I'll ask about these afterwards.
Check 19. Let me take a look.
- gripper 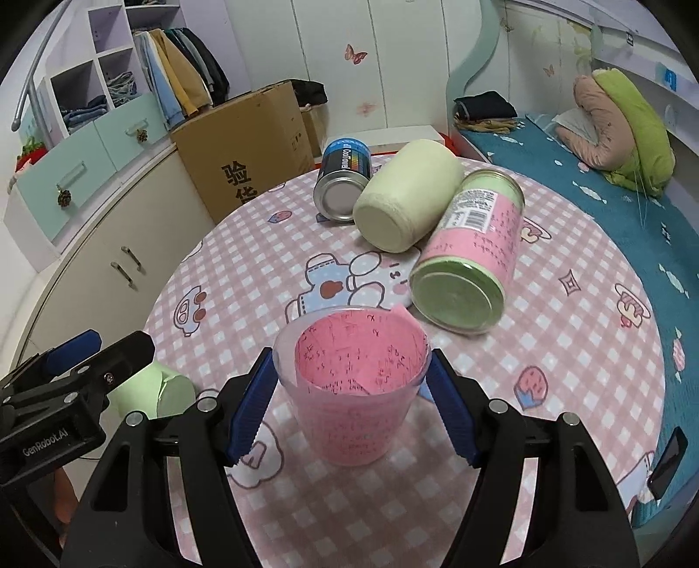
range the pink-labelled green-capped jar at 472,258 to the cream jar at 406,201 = 8.3 cm
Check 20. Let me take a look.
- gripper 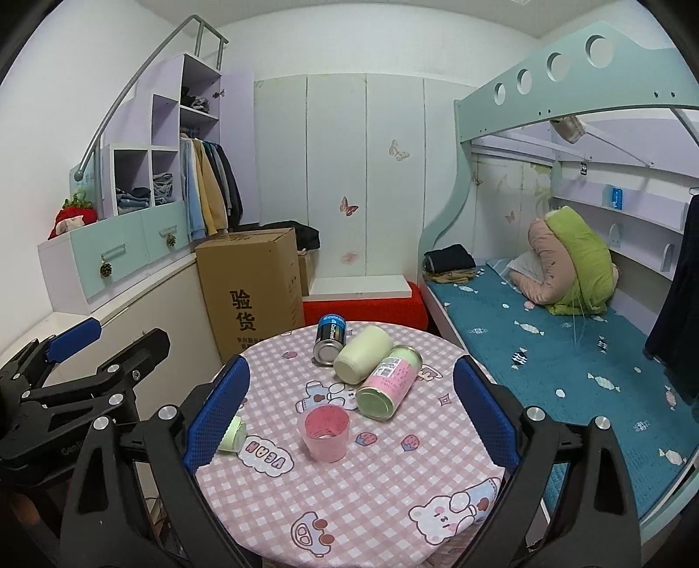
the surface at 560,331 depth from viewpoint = 100.5 cm
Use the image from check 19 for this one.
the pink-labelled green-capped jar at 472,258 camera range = 14.1 cm
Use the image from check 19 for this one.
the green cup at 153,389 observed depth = 13.7 cm
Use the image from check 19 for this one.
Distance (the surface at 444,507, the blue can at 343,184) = 27.7 cm
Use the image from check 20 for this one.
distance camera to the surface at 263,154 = 162.0 cm
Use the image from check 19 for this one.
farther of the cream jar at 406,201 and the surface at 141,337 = The cream jar at 406,201
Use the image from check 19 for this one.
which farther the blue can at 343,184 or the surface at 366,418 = The blue can at 343,184
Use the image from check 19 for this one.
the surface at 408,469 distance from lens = 13.0 cm
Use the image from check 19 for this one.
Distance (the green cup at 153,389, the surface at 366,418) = 14.9 cm
